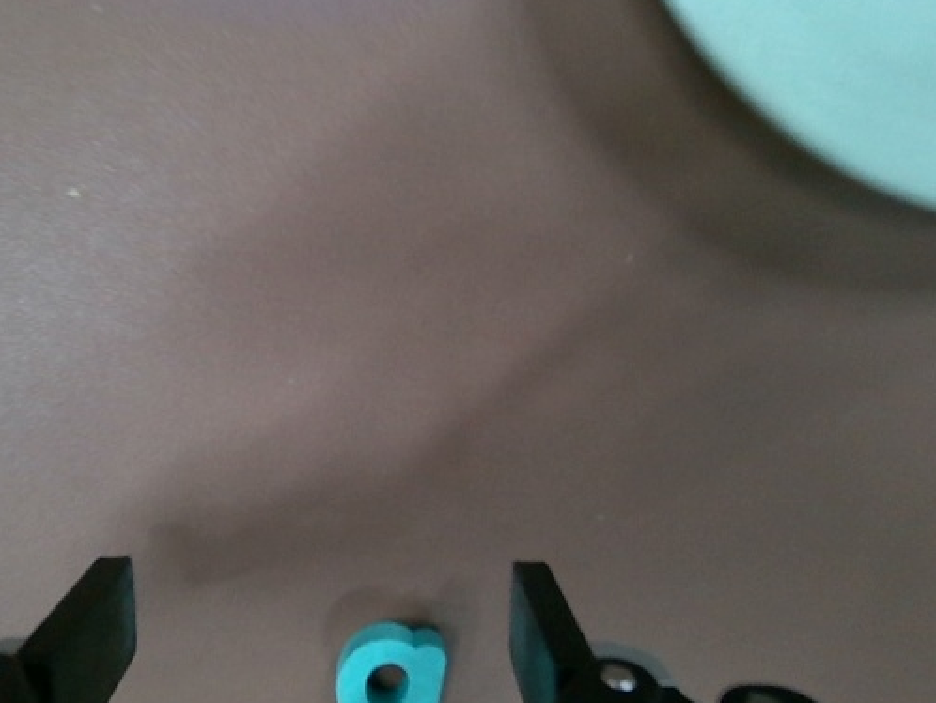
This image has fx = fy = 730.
Prompt: How far away is the green plate at (786, 36) from the hand's fingertips? Tell me briefly.
Response: Looks like 15.5 centimetres.

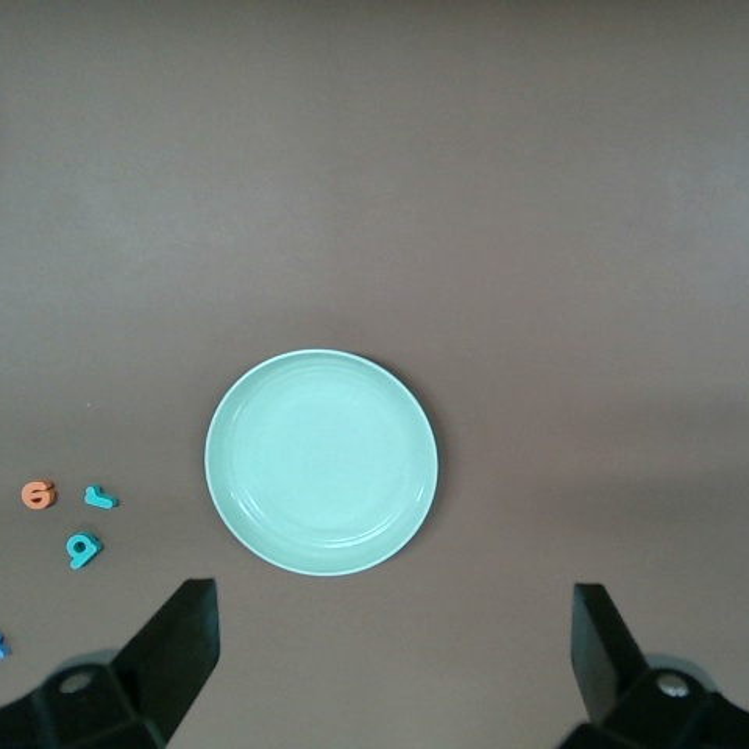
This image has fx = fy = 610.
Prompt: How far away is the green plate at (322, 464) from the hand's fingertips? Tell me briefly.
Response: Looks like 38.1 centimetres.

